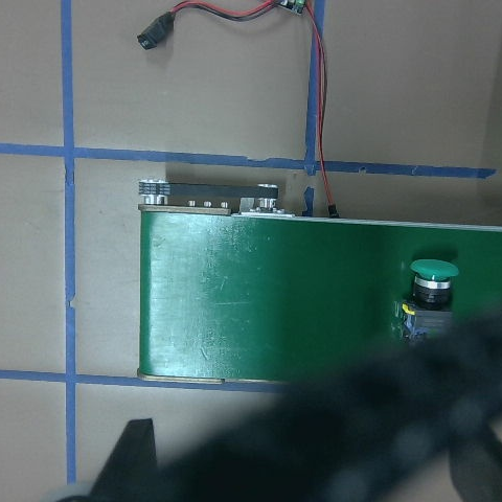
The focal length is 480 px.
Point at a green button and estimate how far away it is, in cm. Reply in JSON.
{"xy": [430, 269], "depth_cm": 40.7}
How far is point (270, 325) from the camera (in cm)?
43.3
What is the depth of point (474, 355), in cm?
18.7
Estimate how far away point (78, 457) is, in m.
0.535
